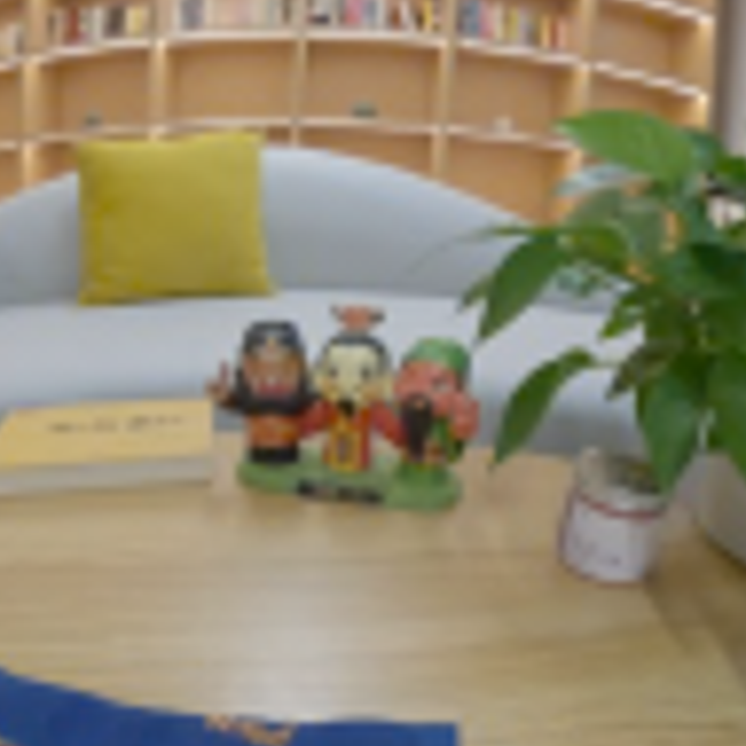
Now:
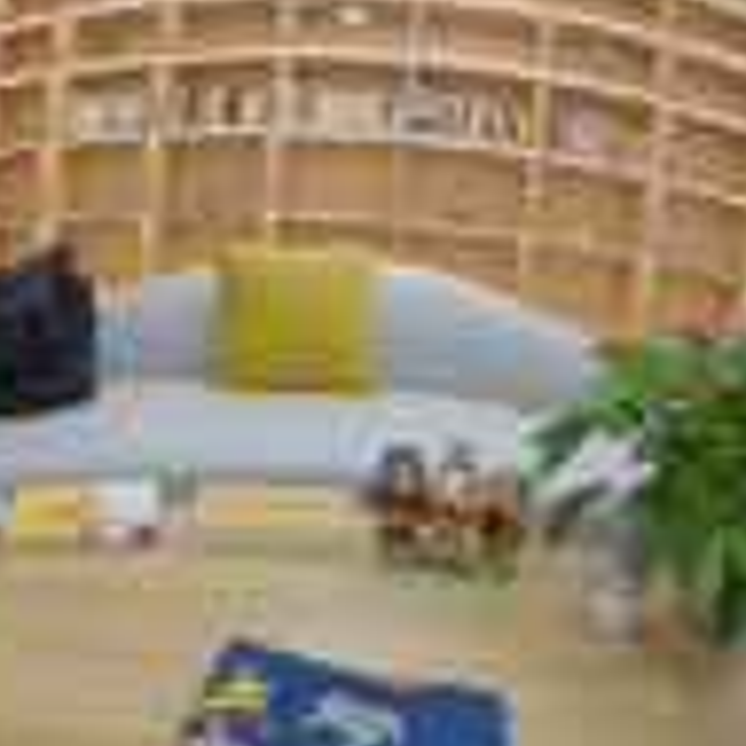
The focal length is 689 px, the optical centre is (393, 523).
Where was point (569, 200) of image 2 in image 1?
[486, 89]
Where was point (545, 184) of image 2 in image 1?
[458, 72]
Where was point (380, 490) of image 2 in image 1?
[242, 387]
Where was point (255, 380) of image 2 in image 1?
[124, 292]
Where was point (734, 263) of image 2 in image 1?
hidden
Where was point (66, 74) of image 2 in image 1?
out of view
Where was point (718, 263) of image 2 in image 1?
hidden
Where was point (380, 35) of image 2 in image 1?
out of view
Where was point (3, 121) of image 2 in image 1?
out of view
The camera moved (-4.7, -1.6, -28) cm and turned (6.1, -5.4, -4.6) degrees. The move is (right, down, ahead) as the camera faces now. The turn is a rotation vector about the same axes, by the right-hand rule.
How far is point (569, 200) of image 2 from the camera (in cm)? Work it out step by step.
Match in image 1: (486, 89)
Lens distortion: too large to triangulate
Estimated depth ~ 289.9 cm
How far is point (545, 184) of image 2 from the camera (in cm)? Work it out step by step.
Match in image 1: (458, 72)
Lens distortion: too large to triangulate
Estimated depth ~ 285.8 cm
